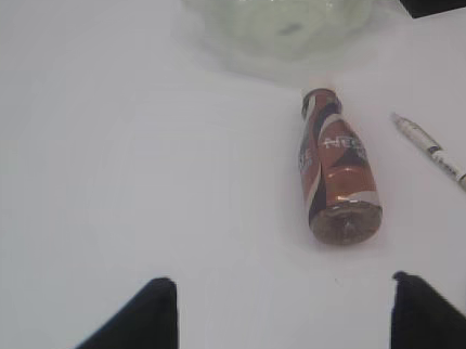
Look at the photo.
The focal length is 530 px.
Based on the image, is the bottle more than 80 millimeters across? -> no
From the pen at (408, 127), in which camera directions and by how much does the bottle at (342, 203) lie? Left/right, up/down, forward/back please. I need it in millimetres. -> 74 millimeters to the left, 65 millimeters down and 109 millimeters back
